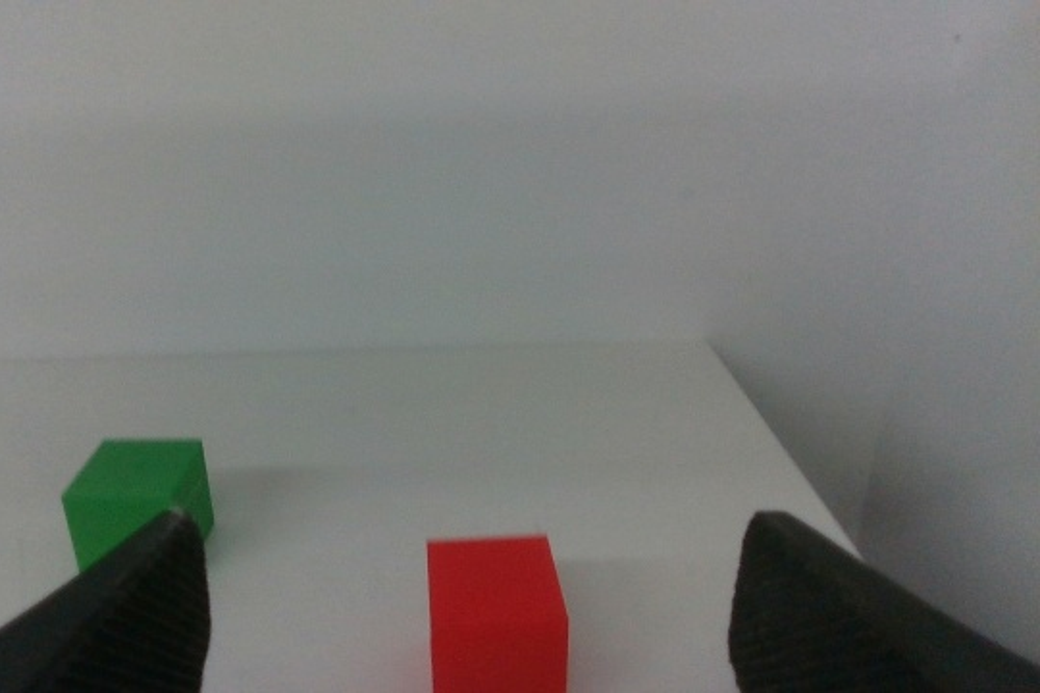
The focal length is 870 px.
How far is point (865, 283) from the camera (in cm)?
64.2
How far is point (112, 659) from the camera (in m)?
0.09
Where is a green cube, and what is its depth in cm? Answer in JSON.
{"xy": [139, 499], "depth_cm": 38.9}
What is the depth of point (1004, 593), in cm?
54.7
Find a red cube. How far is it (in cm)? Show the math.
Pixel: (495, 607)
Opposite edges: (431, 616), (567, 612)
Apparent span = sqrt((567 - 431)^2 + (616 - 612)^2) = 136 px
Actual span: about 4.9 cm
Distance from the camera = focal length * actual span / apparent span = 870 * 4.9 / 136 = 31.3 cm
